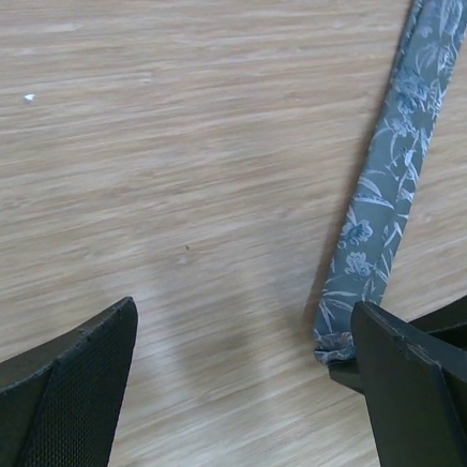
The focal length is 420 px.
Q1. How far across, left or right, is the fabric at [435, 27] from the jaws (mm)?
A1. 136 mm right.

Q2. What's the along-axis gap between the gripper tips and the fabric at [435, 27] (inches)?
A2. 9.6 in.

